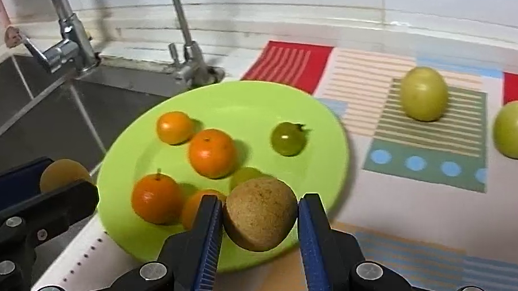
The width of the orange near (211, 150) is 4.0 centimetres.
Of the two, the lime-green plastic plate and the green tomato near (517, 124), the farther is the lime-green plastic plate.
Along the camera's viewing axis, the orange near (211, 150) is 28.0 centimetres out.
